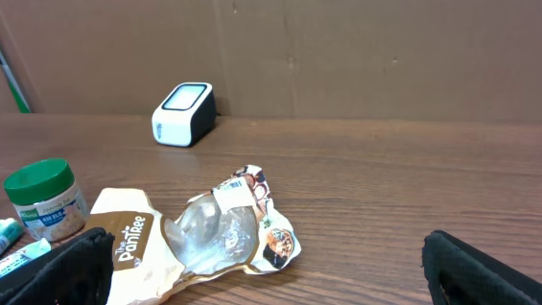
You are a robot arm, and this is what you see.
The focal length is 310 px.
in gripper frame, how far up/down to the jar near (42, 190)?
down by 5.3 in

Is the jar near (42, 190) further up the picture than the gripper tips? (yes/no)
yes

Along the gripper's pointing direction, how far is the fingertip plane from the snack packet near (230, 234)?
6.5 in

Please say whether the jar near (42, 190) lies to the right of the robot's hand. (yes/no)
no

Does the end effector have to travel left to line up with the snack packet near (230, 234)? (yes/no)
yes

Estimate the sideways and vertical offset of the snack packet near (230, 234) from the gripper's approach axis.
left by 1.8 in; down by 5.9 in

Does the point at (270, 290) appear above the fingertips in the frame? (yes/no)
no

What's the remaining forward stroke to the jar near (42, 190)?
8.6 in

